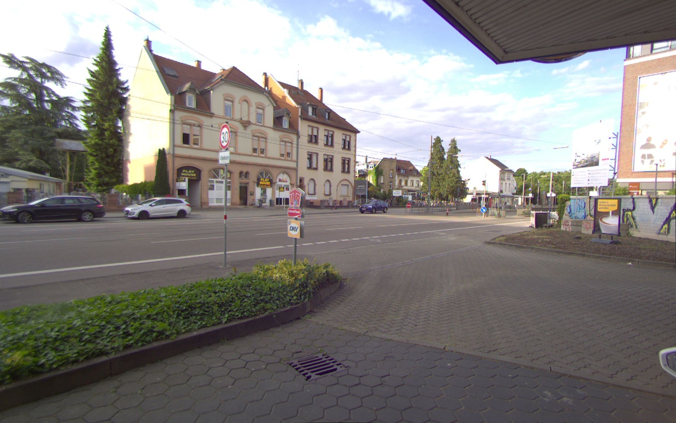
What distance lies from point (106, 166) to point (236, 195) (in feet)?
51.3

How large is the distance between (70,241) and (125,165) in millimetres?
32997

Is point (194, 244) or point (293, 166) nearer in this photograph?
point (194, 244)

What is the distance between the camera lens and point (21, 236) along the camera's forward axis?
12044 mm

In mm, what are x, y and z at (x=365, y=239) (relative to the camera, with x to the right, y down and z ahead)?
(1041, 1030, 14529)

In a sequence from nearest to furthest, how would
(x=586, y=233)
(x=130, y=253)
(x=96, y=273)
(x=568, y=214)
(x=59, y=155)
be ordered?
(x=96, y=273) < (x=130, y=253) < (x=586, y=233) < (x=568, y=214) < (x=59, y=155)

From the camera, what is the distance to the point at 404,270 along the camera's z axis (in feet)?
27.2

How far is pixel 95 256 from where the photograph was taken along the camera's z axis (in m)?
9.40

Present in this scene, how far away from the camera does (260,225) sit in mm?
18331

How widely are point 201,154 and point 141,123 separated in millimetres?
7811

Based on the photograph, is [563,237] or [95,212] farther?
[95,212]

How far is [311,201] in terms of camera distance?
1863 inches

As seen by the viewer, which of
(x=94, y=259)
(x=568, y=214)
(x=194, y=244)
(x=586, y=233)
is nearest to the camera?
(x=94, y=259)

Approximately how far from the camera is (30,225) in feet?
53.7

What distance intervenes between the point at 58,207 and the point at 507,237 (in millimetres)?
23921

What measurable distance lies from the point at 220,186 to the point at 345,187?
20953 mm

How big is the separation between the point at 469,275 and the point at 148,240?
10518 millimetres

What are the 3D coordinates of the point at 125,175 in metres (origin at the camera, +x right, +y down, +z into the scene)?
(-24.65, -4.20, 39.69)

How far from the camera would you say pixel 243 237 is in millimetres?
13782

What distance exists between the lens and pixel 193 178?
118 feet

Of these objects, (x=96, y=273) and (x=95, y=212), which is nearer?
(x=96, y=273)

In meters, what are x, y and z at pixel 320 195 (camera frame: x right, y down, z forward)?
(-2.85, -2.53, 48.36)

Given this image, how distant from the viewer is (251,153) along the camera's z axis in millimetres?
39421
